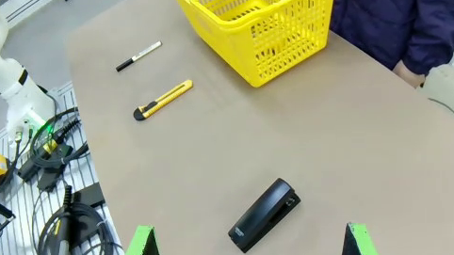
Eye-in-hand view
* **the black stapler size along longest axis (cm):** 11
